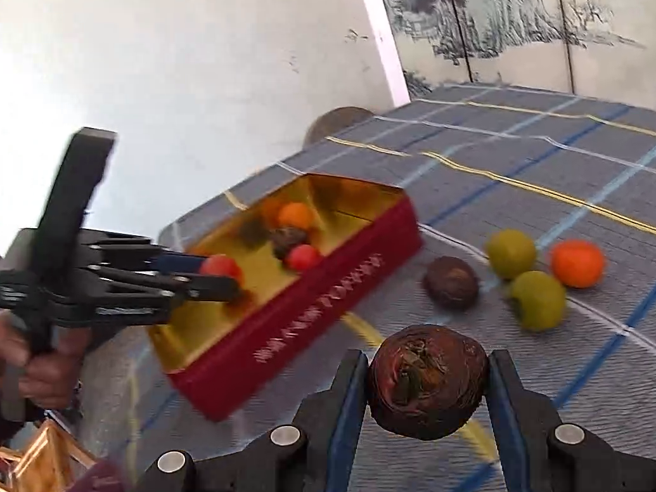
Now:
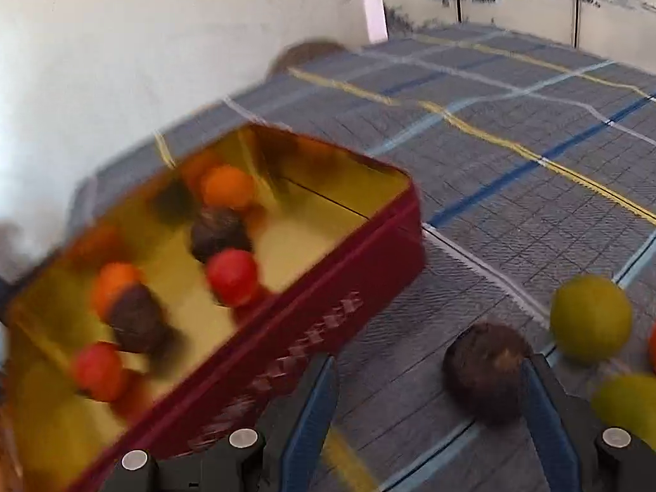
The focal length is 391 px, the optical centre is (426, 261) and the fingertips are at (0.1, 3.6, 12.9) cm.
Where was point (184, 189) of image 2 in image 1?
[262, 219]
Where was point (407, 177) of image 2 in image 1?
[404, 192]
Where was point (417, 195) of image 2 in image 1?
[408, 201]
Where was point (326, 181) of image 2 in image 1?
[361, 207]
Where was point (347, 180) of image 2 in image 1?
[374, 204]
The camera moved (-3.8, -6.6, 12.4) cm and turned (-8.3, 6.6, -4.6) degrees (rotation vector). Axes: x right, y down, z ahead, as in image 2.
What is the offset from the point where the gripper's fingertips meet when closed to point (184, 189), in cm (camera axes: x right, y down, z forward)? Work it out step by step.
In image 1: (262, 219)
Lens distortion: too large to triangulate
Estimated depth ~ 24.1 cm
Right of the camera ~ -17.6 cm
Down from the camera ~ -5.2 cm
Offset = (right, down, depth) - fingertips = (-17.6, -5.2, 24.1) - (0.1, 3.6, 12.9) = (-17.7, -8.8, 11.2) cm
Is that point where the fingertips would close? no
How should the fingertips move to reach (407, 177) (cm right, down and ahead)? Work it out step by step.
In image 1: (404, 192)
Lens distortion: small
With the camera's turn undone = (404, 192) rotated by (8.3, -6.6, 4.6) degrees = (365, 127)
Shift in y = 127 - 177 = -50 px
Pixels from centre = 127 - 261 = -134 px
Depth = (focal length * move down - pixels from centre * move ahead) / shift = (391 * (-6.6) - (-134) * 12.4) / (-50) = (-2580.6 - (-1661.6)) / (-50) = -919 / (-50) = 18.4 cm
Right of the camera = (x - centre x) * depth / focal length = (407 - 426) * 18.4 / 391 = -0.9 cm
Down from the camera = (y - centre y) * depth / focal length = (177 - 261) * 18.4 / 391 = -4.0 cm
Offset = (right, down, depth) - fingertips = (-0.9, -4.0, 18.4) - (0.1, 3.6, 12.9) = (-1.0, -7.6, 5.5) cm
Is that point where the fingertips would close? no
